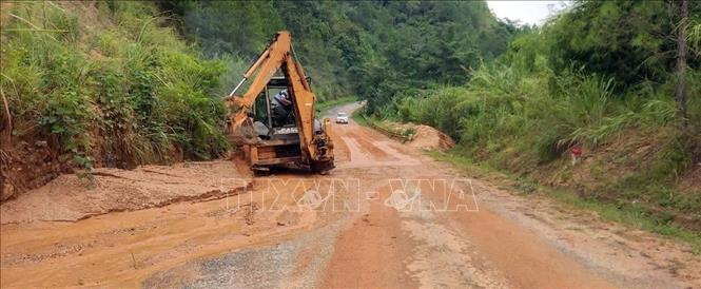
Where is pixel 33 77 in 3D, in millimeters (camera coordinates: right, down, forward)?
(-4364, -921, 8555)

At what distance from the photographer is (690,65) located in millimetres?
12898

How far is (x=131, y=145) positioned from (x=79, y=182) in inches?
102

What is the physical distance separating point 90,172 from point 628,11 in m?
11.5

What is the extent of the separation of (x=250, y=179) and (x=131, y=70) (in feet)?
10.2

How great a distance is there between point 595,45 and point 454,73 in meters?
31.5

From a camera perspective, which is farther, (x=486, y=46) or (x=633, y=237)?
(x=486, y=46)

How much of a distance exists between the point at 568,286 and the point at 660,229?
12.0 feet

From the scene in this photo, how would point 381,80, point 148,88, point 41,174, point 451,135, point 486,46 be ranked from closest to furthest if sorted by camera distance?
point 41,174, point 148,88, point 451,135, point 381,80, point 486,46

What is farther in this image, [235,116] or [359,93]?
[359,93]

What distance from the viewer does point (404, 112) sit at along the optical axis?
143 feet

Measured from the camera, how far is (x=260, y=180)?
13.4 metres

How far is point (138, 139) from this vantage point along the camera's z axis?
444 inches

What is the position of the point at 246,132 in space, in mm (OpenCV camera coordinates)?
(-2387, -277, 14227)

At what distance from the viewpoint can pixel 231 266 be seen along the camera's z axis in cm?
684

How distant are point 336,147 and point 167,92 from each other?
50.4 feet

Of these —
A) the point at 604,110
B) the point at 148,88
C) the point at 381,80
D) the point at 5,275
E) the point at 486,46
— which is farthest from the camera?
the point at 486,46

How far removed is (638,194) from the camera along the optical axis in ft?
35.9

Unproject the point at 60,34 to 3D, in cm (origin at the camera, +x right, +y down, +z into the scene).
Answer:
(-547, -208, 1173)

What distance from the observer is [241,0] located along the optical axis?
38.8m

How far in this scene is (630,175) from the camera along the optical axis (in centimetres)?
1158

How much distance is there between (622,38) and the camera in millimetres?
13953
